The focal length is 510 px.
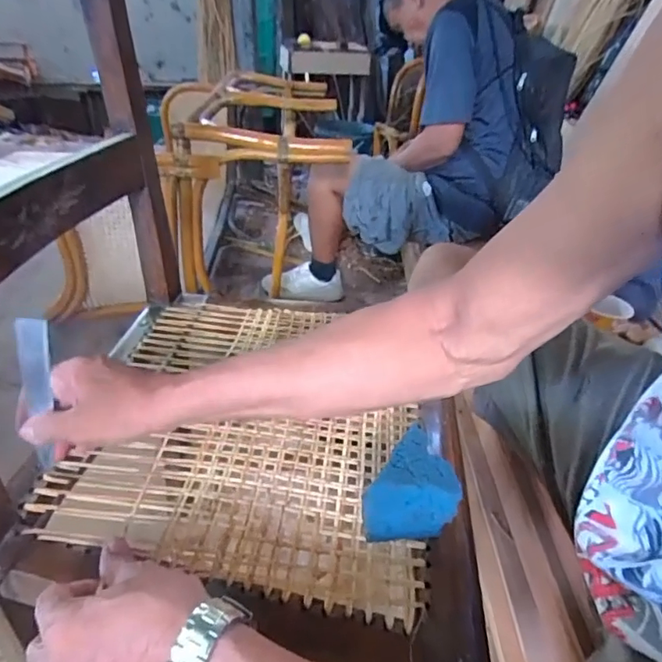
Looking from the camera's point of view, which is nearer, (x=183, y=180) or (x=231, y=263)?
(x=183, y=180)

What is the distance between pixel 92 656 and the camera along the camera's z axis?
28.5 centimetres

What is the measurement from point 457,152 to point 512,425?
73.7 centimetres

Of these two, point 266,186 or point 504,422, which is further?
point 266,186

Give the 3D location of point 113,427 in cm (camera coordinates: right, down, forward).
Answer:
(-16.9, 7.5, 39.5)

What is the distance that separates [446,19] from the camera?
107.4 cm

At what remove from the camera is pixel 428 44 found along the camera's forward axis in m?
1.095

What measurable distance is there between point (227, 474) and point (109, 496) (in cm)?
9.9

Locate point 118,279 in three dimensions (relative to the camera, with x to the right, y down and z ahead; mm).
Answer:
(-511, -125, 1224)

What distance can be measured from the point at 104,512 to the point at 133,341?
253 millimetres

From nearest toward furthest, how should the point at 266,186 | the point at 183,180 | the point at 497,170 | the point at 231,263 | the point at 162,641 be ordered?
the point at 162,641
the point at 183,180
the point at 497,170
the point at 231,263
the point at 266,186

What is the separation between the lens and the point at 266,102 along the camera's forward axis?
1.444 metres

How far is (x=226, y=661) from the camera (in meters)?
0.262

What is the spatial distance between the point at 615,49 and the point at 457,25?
758mm

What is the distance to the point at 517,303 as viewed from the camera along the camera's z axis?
317mm

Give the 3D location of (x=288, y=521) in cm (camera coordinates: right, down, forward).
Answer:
(-3.5, 15.7, 41.9)

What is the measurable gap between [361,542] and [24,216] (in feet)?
1.302

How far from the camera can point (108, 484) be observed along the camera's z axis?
17.55 inches

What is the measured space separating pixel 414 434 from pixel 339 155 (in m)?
0.776

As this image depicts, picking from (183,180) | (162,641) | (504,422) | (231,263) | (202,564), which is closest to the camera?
(162,641)

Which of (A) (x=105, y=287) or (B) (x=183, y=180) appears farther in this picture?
(A) (x=105, y=287)

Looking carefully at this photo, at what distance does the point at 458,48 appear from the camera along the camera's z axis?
1079 mm

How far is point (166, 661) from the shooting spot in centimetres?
27.7
